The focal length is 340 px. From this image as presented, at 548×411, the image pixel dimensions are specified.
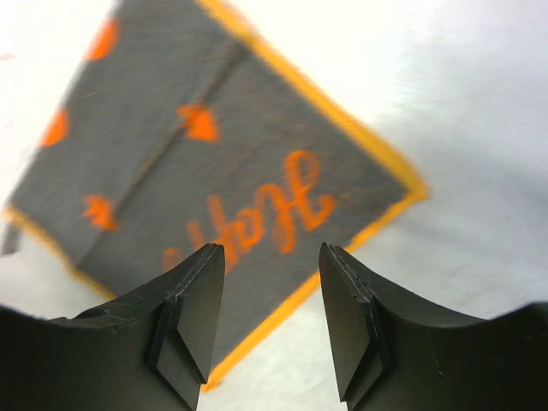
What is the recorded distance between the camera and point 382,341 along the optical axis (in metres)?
0.063

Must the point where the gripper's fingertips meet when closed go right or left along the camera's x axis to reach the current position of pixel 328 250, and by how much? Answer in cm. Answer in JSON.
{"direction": "right", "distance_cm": 2.4}

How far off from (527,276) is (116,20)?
0.342 metres

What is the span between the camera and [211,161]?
257 mm

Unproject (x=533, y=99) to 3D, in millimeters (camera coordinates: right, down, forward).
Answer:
(152, -61, 194)

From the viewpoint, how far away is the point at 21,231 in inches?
12.90

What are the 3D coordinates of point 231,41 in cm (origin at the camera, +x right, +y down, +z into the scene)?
(-2.9, -11.5, 23.6)

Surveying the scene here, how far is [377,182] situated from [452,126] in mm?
57

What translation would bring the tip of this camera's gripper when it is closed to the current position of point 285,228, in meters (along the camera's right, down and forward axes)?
(0.013, -0.001, 0.102)

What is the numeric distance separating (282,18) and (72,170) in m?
0.219

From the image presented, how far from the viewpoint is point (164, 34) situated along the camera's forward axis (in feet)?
0.815

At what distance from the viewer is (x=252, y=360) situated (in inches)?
11.15

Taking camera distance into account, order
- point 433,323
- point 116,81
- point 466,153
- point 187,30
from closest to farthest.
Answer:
point 433,323 < point 466,153 < point 187,30 < point 116,81

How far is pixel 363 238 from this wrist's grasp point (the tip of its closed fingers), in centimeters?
11.1

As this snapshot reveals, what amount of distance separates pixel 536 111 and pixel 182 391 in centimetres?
23.2

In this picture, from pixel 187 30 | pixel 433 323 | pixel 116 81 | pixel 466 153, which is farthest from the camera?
pixel 116 81

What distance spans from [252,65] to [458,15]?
131 mm

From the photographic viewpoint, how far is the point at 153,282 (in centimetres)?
9.7

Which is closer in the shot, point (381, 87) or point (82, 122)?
point (381, 87)

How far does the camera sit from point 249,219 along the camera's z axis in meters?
0.258

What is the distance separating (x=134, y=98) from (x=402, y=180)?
0.693 ft

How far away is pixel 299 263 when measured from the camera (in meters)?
0.254

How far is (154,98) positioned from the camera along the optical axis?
0.261m

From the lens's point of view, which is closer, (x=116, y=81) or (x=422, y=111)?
(x=422, y=111)

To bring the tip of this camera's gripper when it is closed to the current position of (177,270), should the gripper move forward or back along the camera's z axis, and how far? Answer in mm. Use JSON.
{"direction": "back", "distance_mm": 43}

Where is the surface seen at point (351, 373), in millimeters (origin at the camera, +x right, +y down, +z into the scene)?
(20, 43, 84)

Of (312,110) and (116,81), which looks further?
(116,81)
